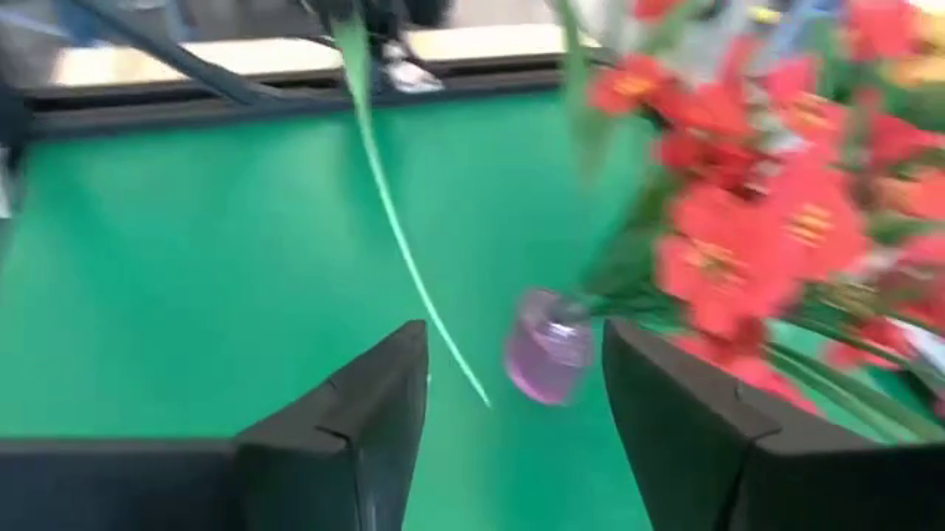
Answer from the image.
Query: What's the distance from my viewpoint to the thin green stem?
Result: 18.8 in.
Query: how about the pink ribbed vase, up or down from the gripper axis in the gripper cam?
Result: Down.
Query: How far ahead of the fingertips is the pink ribbed vase, measured along the gripper's pointing direction?
Result: 7.6 in.
Query: what sideways move puts the gripper in line with the thin green stem?
Result: Left by 3.3 in.
